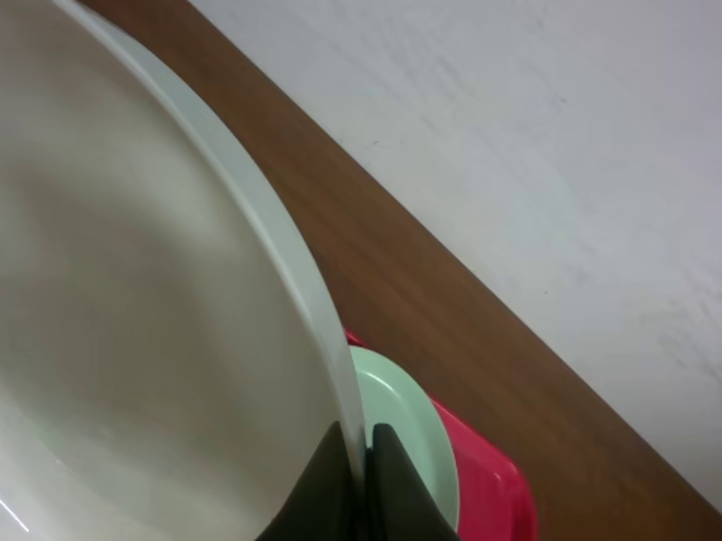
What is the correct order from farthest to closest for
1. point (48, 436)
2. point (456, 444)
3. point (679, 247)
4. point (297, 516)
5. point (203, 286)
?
point (679, 247), point (456, 444), point (48, 436), point (203, 286), point (297, 516)

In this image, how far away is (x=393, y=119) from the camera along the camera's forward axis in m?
0.509

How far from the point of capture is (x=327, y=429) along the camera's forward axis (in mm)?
99

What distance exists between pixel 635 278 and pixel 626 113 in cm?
18.6

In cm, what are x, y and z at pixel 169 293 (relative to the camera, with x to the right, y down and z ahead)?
(-4.1, 0.5, 10.4)

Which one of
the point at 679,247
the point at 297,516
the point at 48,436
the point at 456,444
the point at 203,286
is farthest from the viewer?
the point at 679,247

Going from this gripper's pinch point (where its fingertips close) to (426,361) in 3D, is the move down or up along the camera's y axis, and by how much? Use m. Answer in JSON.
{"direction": "down", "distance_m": 0.053}

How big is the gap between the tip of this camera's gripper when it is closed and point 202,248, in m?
0.049

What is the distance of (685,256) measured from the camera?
0.491m

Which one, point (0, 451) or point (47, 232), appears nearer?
point (47, 232)

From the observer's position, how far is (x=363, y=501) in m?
0.076

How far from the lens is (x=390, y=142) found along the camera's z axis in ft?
1.725

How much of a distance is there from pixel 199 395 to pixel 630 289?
538mm

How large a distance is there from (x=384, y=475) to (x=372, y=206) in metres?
0.472

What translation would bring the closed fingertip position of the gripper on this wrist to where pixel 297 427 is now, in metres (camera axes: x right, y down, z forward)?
(-0.013, -0.002, 0.007)

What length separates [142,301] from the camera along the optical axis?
108mm

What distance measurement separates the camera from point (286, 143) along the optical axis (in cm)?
49.2

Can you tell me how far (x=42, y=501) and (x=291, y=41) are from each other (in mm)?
463

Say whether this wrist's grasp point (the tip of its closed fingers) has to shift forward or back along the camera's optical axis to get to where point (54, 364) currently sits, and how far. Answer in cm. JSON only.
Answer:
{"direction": "forward", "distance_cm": 3.1}

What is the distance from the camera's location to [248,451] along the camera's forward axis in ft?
0.365

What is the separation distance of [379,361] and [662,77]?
335 mm

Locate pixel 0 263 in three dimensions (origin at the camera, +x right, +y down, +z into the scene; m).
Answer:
(-0.089, -0.002, 0.118)

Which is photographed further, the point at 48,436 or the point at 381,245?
the point at 381,245

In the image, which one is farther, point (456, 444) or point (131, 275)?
point (456, 444)

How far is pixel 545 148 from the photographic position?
1.553 feet

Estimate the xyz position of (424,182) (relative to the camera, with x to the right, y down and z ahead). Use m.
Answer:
(0.071, -0.098, 0.541)

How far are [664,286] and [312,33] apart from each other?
450 mm
